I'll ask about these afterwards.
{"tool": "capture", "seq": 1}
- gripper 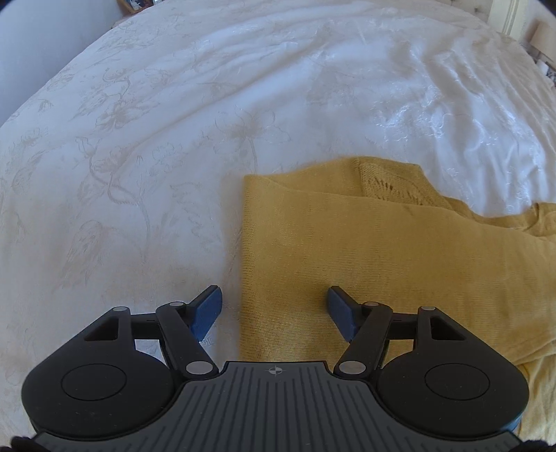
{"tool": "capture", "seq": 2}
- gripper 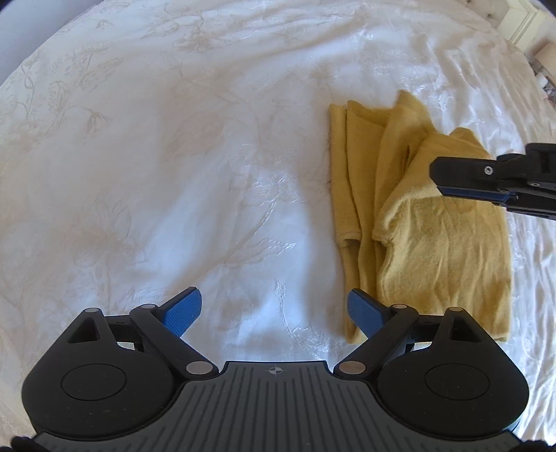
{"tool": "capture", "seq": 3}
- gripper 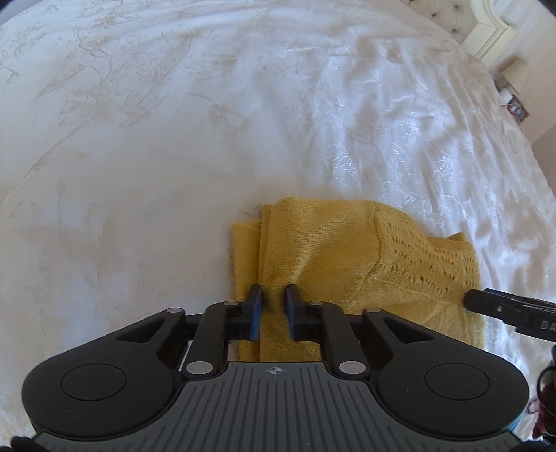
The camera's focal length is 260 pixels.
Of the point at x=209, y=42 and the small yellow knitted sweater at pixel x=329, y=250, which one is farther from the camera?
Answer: the point at x=209, y=42
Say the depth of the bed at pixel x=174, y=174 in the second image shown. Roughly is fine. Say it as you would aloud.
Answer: twenty centimetres
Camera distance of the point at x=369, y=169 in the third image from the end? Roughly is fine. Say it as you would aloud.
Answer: eighteen centimetres
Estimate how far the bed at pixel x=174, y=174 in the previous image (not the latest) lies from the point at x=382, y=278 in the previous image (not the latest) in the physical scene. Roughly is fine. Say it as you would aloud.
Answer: nineteen centimetres
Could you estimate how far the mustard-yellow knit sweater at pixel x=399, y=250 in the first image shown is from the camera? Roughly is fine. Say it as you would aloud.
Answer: sixteen centimetres
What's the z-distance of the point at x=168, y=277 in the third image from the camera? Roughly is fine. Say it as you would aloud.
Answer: fourteen centimetres
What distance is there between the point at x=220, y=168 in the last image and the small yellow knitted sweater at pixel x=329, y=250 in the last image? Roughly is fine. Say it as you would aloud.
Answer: ten centimetres
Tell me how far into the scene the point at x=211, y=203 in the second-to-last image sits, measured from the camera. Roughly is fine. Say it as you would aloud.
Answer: nineteen centimetres
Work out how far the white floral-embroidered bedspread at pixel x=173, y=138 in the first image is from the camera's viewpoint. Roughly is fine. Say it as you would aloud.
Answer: twenty-one centimetres
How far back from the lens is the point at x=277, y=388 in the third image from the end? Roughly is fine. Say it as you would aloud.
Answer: five centimetres
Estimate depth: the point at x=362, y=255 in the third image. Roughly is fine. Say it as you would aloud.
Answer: sixteen centimetres
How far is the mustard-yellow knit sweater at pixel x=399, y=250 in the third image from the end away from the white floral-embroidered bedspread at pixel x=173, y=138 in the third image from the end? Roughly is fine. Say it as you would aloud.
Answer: twenty-one centimetres
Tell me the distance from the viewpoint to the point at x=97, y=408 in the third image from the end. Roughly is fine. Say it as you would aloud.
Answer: four centimetres
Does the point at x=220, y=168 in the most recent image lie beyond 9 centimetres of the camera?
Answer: yes
